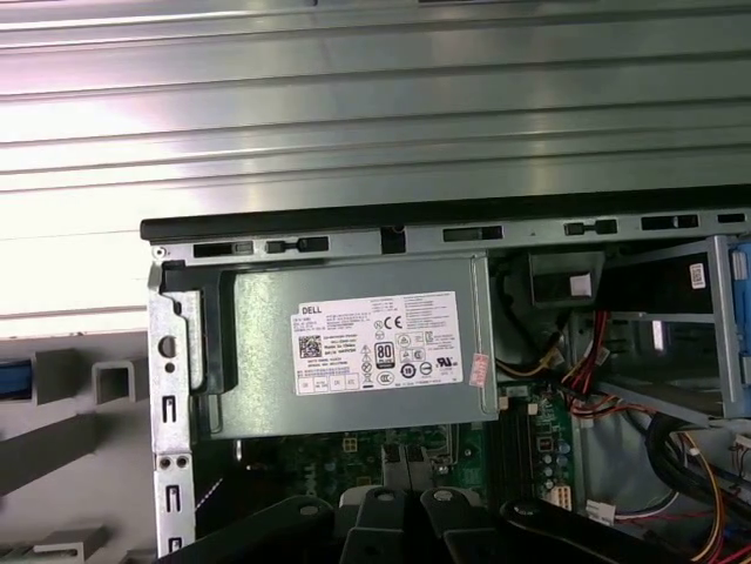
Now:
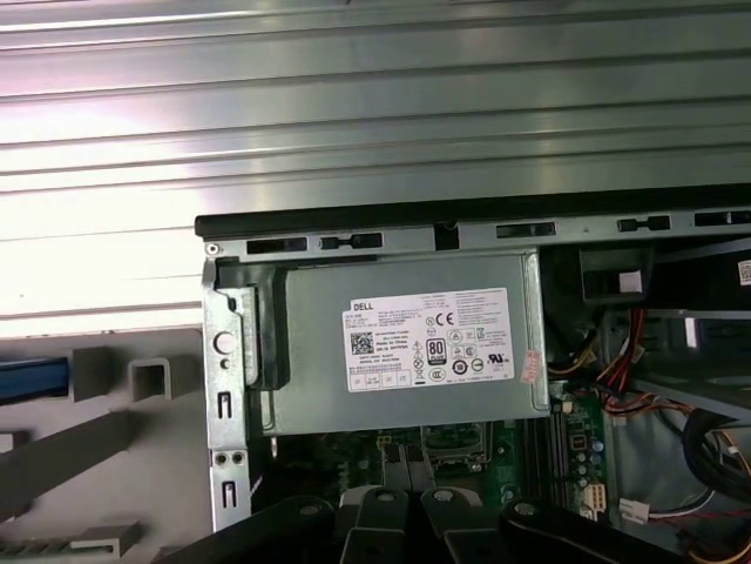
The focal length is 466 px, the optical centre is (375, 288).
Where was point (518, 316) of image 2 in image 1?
[467, 320]
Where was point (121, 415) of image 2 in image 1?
[87, 417]
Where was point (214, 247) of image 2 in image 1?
[160, 250]
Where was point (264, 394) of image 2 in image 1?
[212, 397]
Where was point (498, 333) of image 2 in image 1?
[446, 336]
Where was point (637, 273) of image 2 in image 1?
[587, 276]
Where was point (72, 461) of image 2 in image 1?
[31, 464]
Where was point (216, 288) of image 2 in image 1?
[162, 292]
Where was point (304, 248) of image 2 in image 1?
[251, 252]
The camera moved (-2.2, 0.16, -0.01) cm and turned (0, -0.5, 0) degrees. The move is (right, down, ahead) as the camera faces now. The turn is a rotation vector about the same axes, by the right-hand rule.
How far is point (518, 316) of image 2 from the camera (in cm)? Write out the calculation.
Same point in image 1: (467, 320)
Lens distortion: small
With the camera's turn undone = (467, 320) rotated by (0, 0.5, 0) degrees = (471, 320)
Shift in x = 471 - 518 = -47 px
Pixels from centre = 471 - 375 = 96 px
Depth = (focal length · move right - pixels from centre · move ahead) / shift = (466 · (-2.2) - 96 · (-0.01)) / (-47) = (-1025.2 - (-0.96)) / (-47) = -1024.24 / (-47) = 21.8 cm
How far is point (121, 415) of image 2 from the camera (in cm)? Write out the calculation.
Same point in image 1: (87, 417)
Lens distortion: small
With the camera's turn undone = (87, 417) rotated by (0, 0.5, 0) degrees = (93, 416)
Shift in x = 93 - 121 = -28 px
Pixels from centre = 93 - 375 = -282 px
Depth = (focal length · move right - pixels from centre · move ahead) / shift = (466 · (-2.2) - (-282) · (-0.01)) / (-28) = (-1025.2 - 2.82) / (-28) = -1028.02 / (-28) = 36.7 cm
